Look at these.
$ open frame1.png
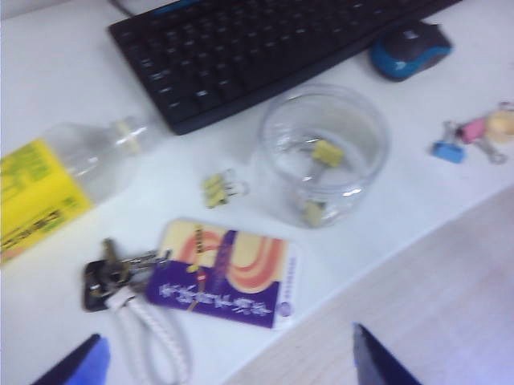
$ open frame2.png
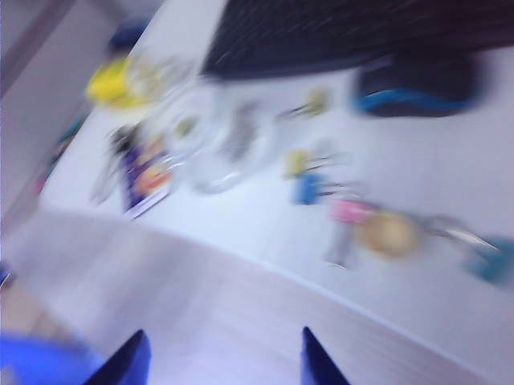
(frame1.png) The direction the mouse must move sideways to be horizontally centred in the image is left.
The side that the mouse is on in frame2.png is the right.
